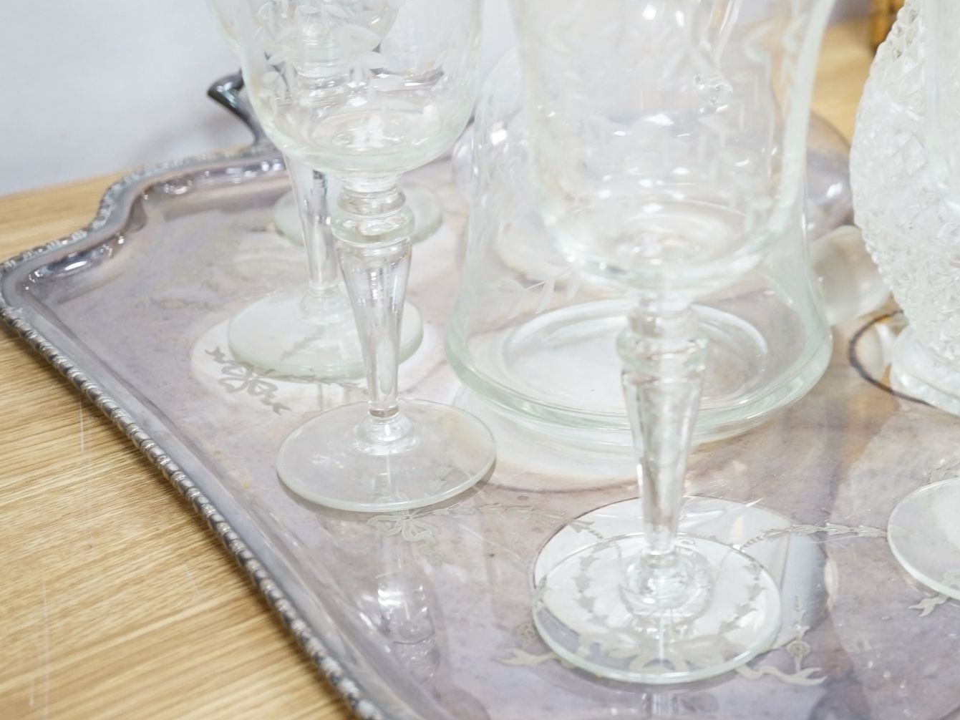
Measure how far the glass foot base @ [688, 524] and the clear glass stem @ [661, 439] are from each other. 7.1 centimetres.
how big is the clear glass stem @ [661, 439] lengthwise 6.8 centimetres.
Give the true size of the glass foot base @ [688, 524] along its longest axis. 6.1 centimetres.
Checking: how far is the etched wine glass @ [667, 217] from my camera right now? 53.1 centimetres.
